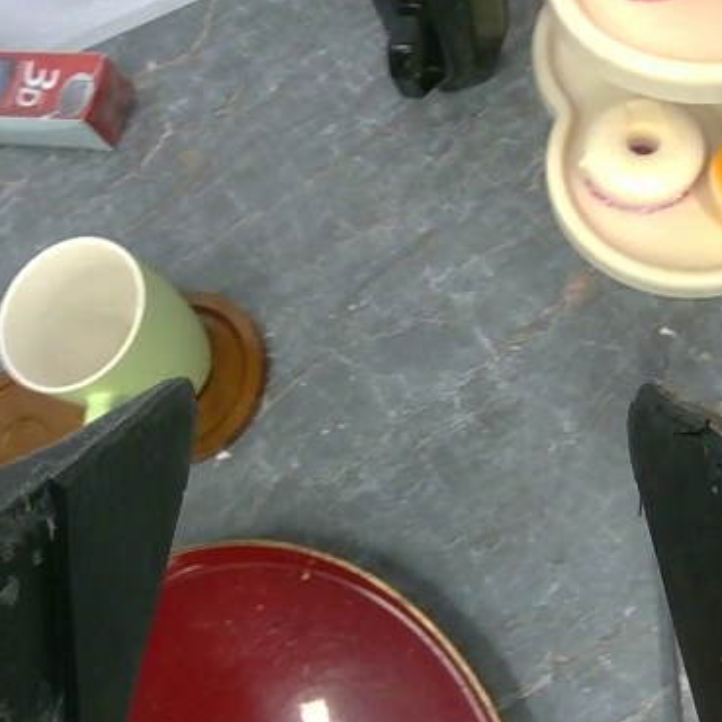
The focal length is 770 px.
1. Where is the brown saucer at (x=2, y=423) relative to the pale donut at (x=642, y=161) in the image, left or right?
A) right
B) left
B
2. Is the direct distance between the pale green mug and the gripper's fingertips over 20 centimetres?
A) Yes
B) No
A
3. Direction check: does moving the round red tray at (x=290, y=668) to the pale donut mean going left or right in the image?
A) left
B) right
B
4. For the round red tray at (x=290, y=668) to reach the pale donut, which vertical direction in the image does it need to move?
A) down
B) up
B
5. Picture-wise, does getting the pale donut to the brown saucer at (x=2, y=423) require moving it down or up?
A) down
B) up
A
